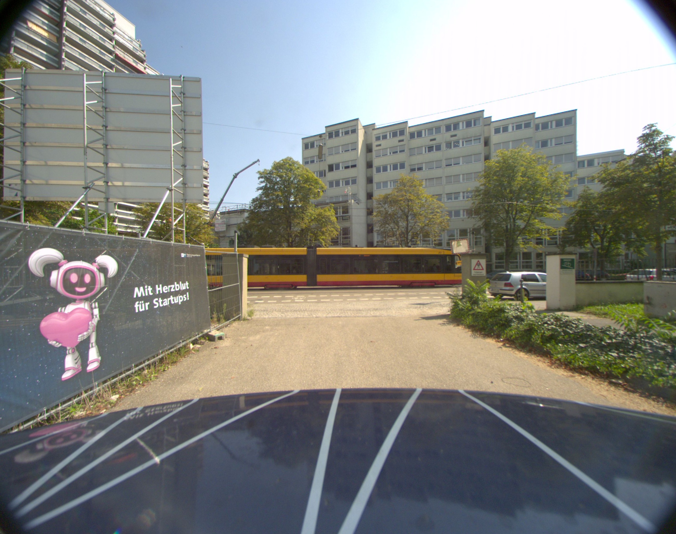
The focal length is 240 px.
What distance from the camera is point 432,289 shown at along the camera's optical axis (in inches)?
715

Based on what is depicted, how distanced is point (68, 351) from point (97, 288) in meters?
0.72

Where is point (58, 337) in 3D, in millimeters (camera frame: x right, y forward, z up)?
(-2870, 2427, -689)

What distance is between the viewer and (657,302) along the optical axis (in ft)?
19.2

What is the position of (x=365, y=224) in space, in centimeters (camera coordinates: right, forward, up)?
(453, 4094, 783)

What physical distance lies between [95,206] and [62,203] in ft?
2.71

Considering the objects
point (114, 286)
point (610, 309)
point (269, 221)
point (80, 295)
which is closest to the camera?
point (80, 295)

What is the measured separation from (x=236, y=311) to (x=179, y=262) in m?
2.79

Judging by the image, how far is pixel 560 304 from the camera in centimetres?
762

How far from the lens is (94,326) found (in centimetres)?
278

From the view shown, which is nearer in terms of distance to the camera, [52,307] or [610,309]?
[52,307]

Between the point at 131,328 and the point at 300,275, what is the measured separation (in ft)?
50.3

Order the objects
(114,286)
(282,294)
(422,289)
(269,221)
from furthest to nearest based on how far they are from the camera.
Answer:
1. (269,221)
2. (422,289)
3. (282,294)
4. (114,286)

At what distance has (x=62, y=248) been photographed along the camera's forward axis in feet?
8.28

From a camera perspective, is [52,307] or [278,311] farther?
[278,311]

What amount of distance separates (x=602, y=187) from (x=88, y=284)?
74.9ft

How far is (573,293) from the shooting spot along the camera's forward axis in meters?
7.65

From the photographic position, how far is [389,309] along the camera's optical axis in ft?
31.8

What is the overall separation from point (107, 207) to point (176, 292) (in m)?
4.48

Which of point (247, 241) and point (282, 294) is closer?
point (282, 294)

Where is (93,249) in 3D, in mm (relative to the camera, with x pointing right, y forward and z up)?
(-2937, 2837, 243)

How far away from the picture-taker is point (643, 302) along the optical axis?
19.9 ft

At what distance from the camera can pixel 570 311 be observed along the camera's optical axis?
764 cm
